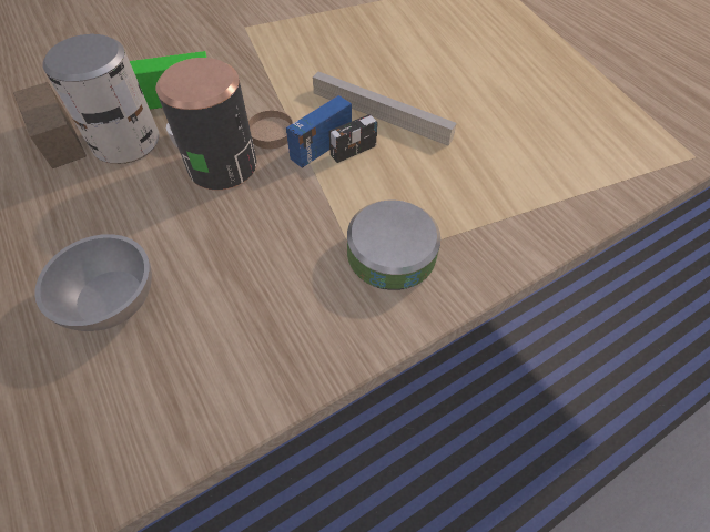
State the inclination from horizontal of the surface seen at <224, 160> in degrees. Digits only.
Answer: 90
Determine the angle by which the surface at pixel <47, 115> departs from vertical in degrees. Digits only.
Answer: 90
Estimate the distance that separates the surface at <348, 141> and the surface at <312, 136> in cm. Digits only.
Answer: 3.9
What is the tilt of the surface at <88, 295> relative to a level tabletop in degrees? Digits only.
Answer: 0
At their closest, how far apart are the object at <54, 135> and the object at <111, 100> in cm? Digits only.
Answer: 0.7
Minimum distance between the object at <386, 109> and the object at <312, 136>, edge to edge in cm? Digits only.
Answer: 3.7
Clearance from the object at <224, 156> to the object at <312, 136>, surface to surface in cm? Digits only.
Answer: 3.6
